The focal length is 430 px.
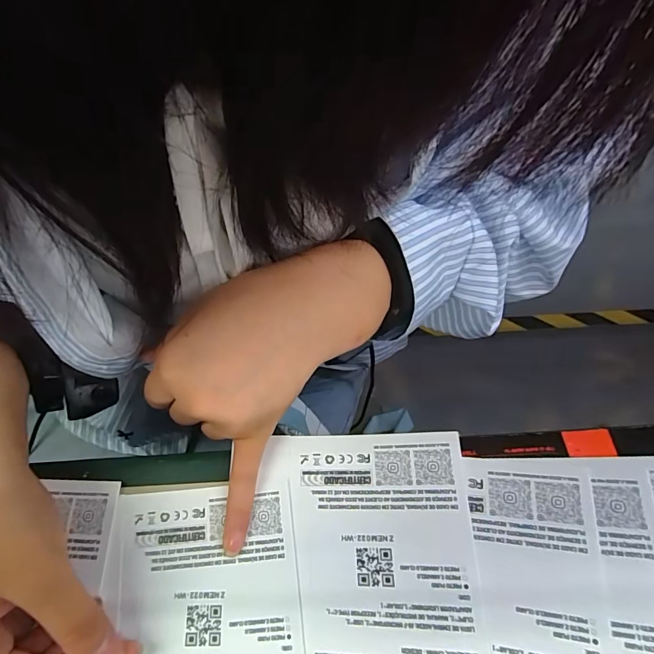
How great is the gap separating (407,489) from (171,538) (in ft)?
0.37

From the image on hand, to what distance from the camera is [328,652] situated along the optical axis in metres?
0.16

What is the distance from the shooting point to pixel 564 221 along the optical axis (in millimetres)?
277

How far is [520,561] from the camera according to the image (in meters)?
0.18

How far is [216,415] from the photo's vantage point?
0.595 feet

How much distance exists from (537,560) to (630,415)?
107.9 cm

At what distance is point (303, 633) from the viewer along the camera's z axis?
166 millimetres

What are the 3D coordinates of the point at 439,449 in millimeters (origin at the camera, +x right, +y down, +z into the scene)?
(52, 60, 204)

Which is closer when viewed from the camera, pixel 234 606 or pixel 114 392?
pixel 234 606

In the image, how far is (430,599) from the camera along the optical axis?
0.17 m

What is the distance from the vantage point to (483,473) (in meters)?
0.20

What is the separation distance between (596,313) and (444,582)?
1.30 meters

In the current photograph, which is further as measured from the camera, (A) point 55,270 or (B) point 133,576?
(B) point 133,576

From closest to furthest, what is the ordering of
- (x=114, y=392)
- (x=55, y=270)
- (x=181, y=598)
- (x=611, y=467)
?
(x=55, y=270)
(x=181, y=598)
(x=611, y=467)
(x=114, y=392)

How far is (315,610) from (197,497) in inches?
2.92

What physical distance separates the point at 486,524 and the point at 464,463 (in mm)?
28

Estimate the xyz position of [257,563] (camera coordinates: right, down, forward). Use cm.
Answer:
(-3.2, 10.9, 18.1)

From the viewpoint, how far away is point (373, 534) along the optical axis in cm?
18.7

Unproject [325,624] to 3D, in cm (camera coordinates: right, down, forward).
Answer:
(-0.1, 12.8, 16.8)

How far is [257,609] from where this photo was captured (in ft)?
0.56

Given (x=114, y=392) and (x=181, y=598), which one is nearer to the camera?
(x=181, y=598)

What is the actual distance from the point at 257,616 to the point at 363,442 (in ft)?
0.30

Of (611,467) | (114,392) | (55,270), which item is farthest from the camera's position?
(114,392)
